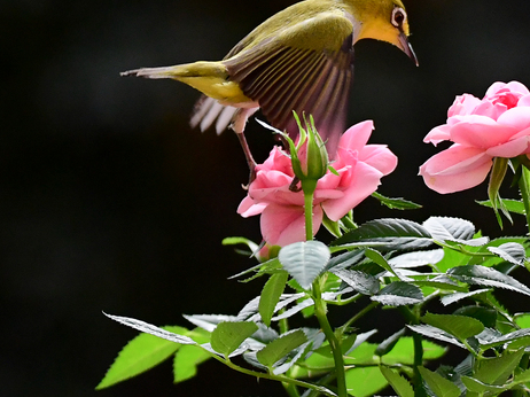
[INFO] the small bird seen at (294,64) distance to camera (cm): 50.8
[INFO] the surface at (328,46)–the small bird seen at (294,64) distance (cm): 2.5
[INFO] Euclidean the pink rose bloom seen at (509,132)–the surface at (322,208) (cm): 6.0
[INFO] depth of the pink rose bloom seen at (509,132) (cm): 42.6
